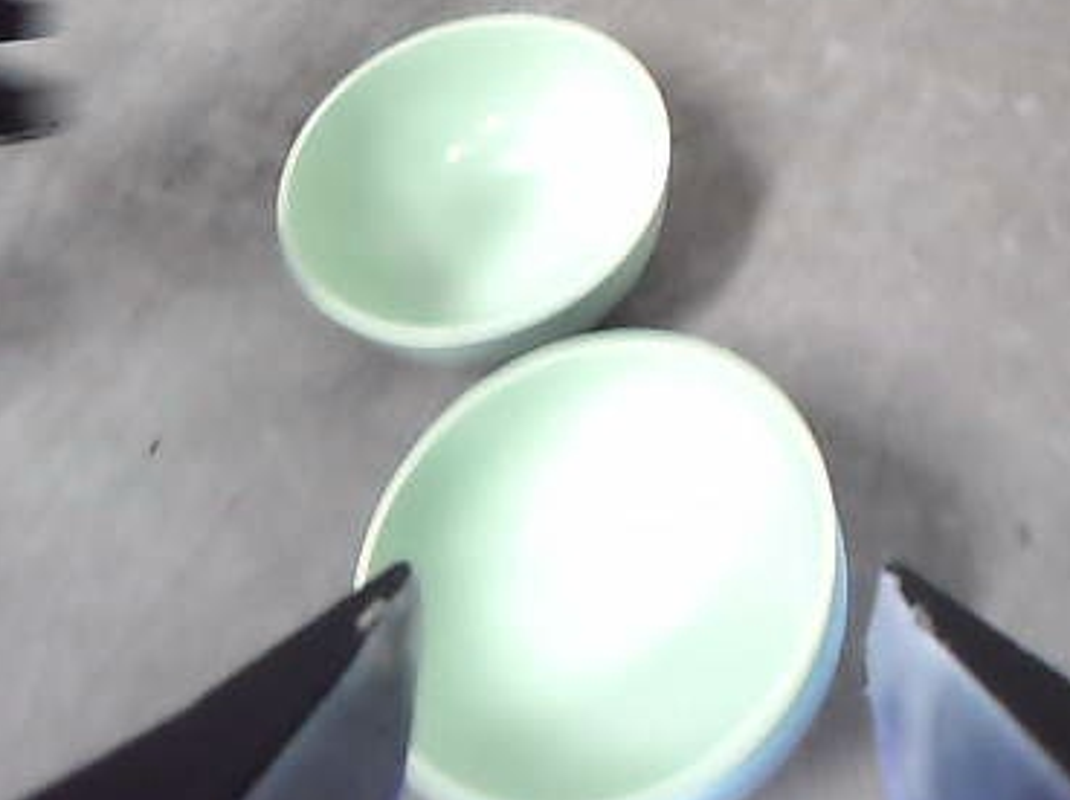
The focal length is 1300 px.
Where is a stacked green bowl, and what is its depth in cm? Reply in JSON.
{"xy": [616, 581], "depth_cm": 39.1}
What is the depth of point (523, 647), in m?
0.382
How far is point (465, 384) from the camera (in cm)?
46.6
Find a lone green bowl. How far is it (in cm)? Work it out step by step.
Pixel: (477, 175)
Edge pixels: (279, 186), (668, 186)
Span in the image = 668 - 279 = 389 px
Real span ≈ 13.9 cm
Distance from the camera = focal length * real span / span in the image = 1300 * 13.9 / 389 = 46.5 cm
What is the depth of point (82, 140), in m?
0.561
